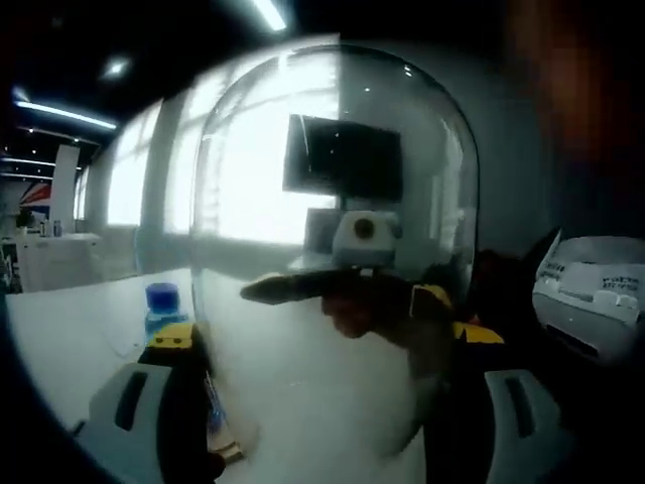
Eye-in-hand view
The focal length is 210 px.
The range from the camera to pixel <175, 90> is 1.824 metres.
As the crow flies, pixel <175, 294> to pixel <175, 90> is 3.212 metres.
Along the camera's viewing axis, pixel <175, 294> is 0.185 metres out.
